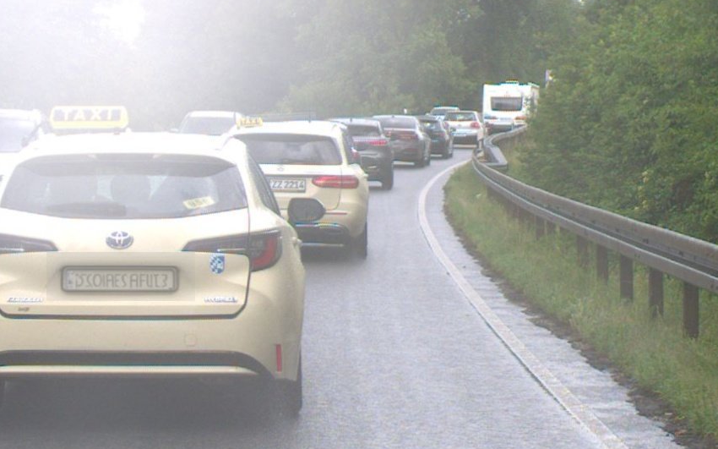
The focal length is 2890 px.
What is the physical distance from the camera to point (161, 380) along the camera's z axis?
13401 millimetres

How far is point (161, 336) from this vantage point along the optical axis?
1340 centimetres

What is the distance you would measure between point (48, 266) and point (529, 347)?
6.57m

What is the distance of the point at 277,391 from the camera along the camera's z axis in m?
13.6

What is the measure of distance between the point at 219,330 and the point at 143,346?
14.1 inches

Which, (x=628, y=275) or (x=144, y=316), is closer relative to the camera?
(x=144, y=316)

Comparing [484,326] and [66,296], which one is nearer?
[66,296]

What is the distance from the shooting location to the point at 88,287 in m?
13.5

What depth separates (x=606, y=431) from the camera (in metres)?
14.3

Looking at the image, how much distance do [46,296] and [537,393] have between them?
3935mm

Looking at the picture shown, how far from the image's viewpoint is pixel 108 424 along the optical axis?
13927 millimetres

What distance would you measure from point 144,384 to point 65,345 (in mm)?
404

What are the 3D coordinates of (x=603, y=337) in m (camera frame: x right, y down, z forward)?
(1.67, 0.77, 19.85)

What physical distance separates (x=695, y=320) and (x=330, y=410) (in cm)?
683

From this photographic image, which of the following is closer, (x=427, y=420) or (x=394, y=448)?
(x=394, y=448)

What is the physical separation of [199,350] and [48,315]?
723 mm

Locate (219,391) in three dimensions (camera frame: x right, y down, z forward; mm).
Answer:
(-656, 774, 13595)

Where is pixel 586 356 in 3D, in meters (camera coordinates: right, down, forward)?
(1.47, 0.85, 18.84)

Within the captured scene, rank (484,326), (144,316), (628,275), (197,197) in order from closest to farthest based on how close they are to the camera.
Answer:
1. (144,316)
2. (197,197)
3. (484,326)
4. (628,275)

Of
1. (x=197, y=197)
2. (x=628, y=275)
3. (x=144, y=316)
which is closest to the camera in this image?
(x=144, y=316)

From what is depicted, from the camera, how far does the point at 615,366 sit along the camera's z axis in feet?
59.5

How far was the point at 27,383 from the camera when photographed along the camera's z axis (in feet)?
44.1

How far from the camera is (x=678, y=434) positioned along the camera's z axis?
47.6ft
